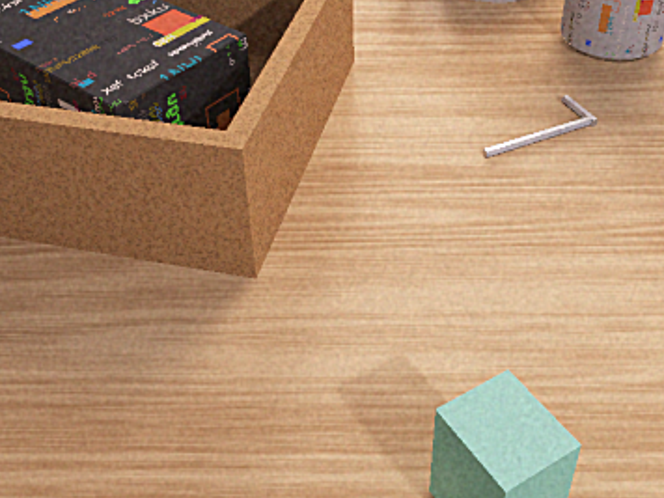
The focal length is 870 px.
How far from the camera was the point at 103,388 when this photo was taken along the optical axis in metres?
0.366

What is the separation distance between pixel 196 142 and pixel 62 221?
0.310 feet

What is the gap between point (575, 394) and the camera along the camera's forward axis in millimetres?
357

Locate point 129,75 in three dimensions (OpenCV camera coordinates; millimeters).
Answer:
(-97, -83, 415)

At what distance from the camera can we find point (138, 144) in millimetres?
371

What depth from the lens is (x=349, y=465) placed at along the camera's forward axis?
13.25 inches

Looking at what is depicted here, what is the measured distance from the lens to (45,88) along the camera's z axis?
16.85 inches

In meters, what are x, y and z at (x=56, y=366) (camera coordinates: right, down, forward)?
(-0.116, 0.049, 0.375)

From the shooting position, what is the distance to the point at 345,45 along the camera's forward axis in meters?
0.520

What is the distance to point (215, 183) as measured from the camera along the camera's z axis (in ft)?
1.231

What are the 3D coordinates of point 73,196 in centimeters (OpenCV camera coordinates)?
(-11.9, -2.4, 40.3)

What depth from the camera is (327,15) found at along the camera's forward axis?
463 millimetres

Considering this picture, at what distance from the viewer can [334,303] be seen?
0.397 meters
